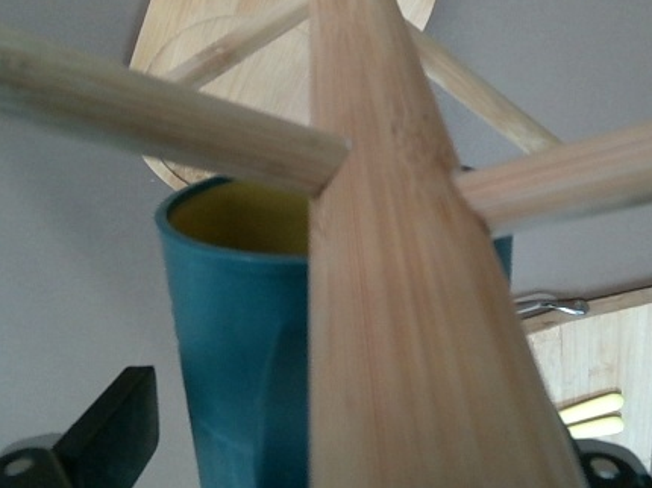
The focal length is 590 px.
Estimate the left/right move needed to align the gripper with the cup located at x=234, y=343. Tell me briefly.
=> Roughly 1.3cm to the left.
Check the wrist cam and decide if the hand goes up or down to aim at the cup located at x=234, y=343. Answer in a sentence.
=> Move the hand up.
